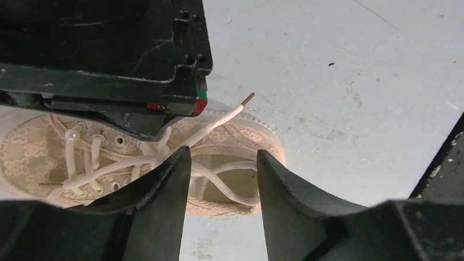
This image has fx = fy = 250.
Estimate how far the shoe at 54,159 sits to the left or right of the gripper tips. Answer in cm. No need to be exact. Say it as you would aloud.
fourteen centimetres to the left

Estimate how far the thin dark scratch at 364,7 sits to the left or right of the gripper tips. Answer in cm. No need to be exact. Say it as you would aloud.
thirteen centimetres to the right

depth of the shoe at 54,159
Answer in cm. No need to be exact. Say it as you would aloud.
twenty centimetres

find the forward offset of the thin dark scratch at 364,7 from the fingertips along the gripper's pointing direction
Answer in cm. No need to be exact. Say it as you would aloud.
fifteen centimetres

